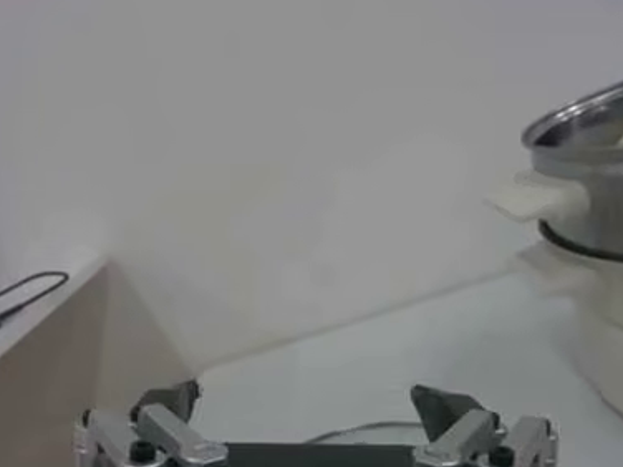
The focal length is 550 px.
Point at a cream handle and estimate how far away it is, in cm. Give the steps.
Pixel: (539, 196)
Edges: (487, 196), (587, 196)
Span in the image = 587 - 487 = 100 px
Physical span ≈ 6.9 cm
Distance from the camera = focal length * physical span / span in the image = 550 * 6.9 / 100 = 38.0 cm
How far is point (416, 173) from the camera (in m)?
0.695
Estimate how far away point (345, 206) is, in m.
0.711
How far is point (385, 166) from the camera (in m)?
0.695
